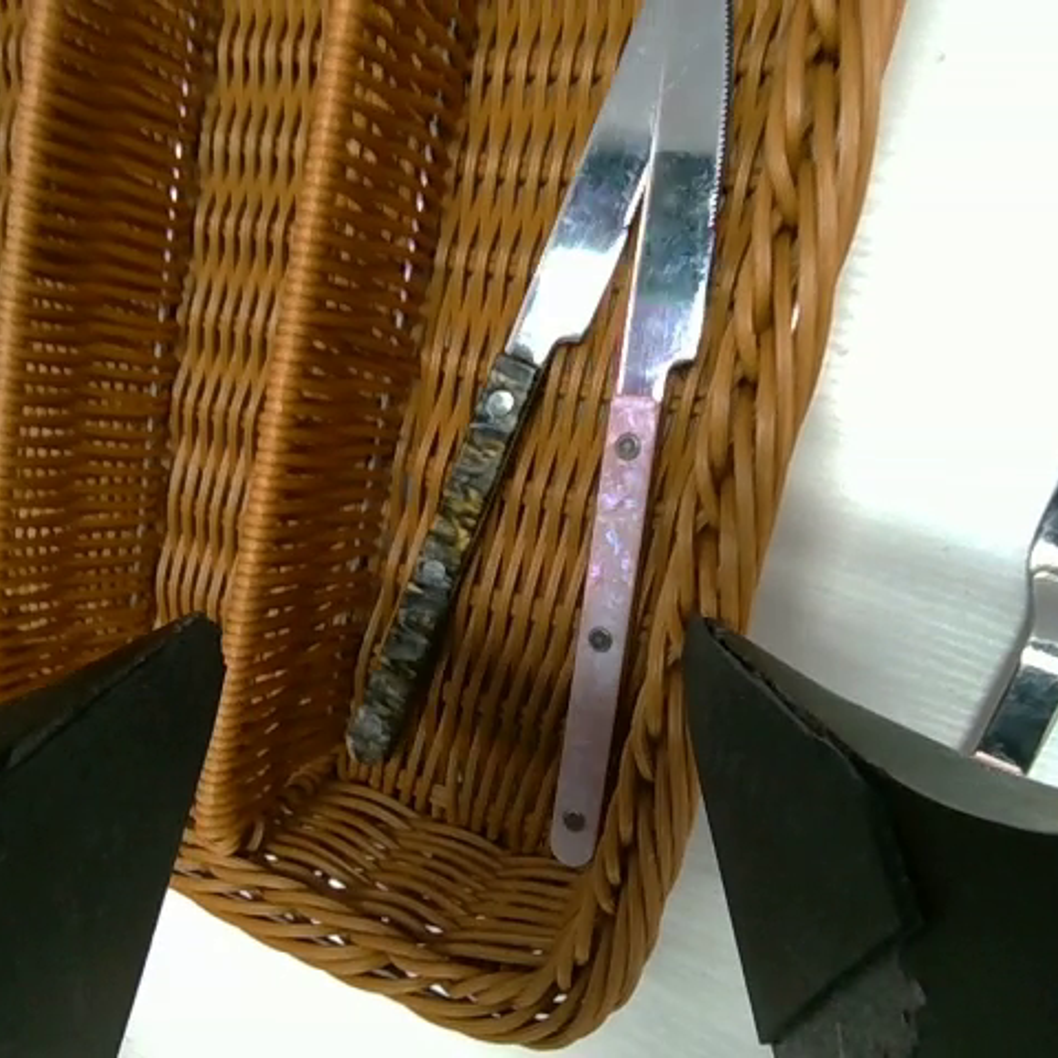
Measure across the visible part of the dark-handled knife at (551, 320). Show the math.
Real size ≈ 18.9 cm
Endpoints: (366, 761), (660, 62)
Size in pixels = sqrt((660 - 366)^2 + (761 - 62)^2) = 758 px
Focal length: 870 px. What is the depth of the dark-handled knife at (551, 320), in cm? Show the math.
Depth = focal length * real size / size in pixels = 870 * 18.9 / 758 = 21.7 cm
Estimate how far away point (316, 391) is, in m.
0.19
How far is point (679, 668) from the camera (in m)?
0.16
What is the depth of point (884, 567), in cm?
19.7
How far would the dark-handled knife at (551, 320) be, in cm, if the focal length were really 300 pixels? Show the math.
Depth = focal length * real size / size in pixels = 300 * 18.9 / 758 = 7.5 cm
